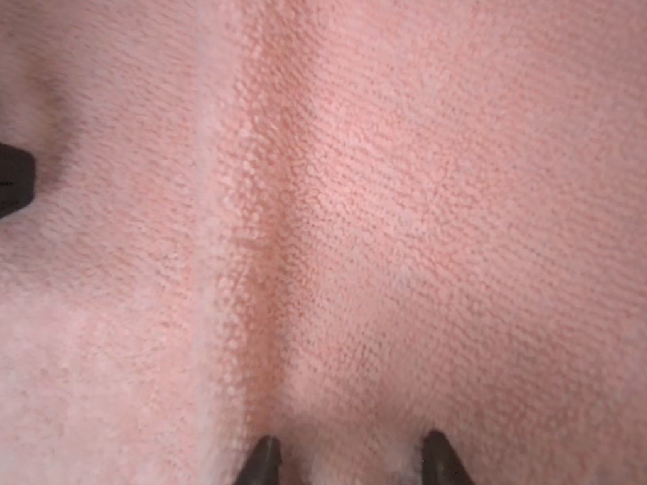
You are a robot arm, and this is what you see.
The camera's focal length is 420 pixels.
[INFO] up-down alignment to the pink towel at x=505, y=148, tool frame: 5.8 centimeters up
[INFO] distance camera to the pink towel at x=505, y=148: 9.6 centimeters
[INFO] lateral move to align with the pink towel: 3.7 centimeters to the right
